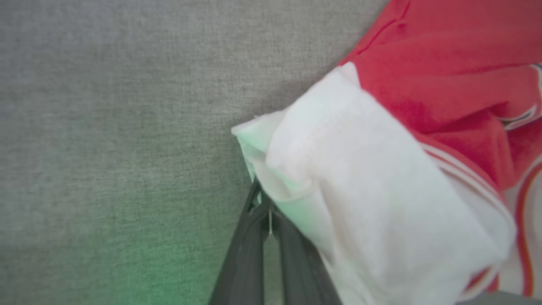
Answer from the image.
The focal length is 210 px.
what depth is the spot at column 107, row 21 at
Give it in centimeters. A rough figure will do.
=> 9
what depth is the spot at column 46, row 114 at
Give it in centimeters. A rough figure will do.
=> 8
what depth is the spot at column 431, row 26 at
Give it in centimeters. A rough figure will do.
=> 12
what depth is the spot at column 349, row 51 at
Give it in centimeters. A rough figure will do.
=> 11
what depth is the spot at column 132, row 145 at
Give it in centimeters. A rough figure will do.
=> 8
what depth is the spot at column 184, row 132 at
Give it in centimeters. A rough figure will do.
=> 9
